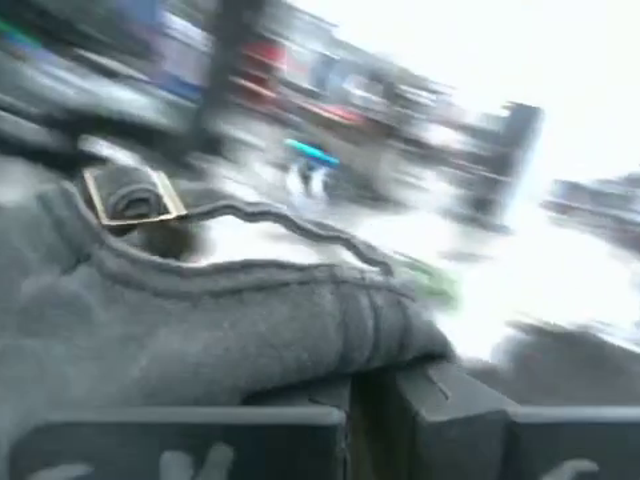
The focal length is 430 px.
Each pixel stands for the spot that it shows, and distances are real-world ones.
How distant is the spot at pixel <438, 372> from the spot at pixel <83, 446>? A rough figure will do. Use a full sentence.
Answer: From the spot at pixel <83, 446> to the spot at pixel <438, 372> it is 5 centimetres.
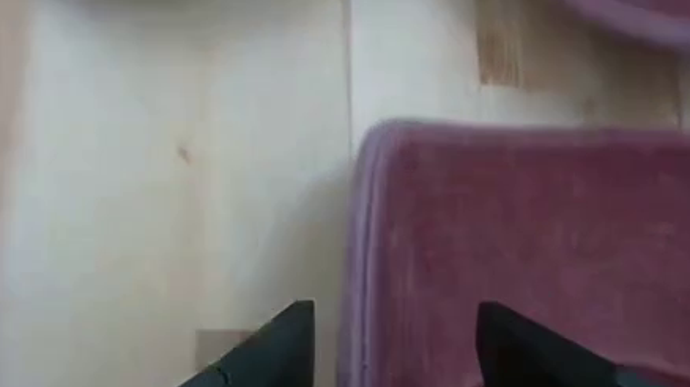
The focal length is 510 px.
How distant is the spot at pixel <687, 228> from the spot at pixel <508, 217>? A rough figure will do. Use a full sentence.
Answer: From the spot at pixel <508, 217> to the spot at pixel <687, 228> it is 5 centimetres.
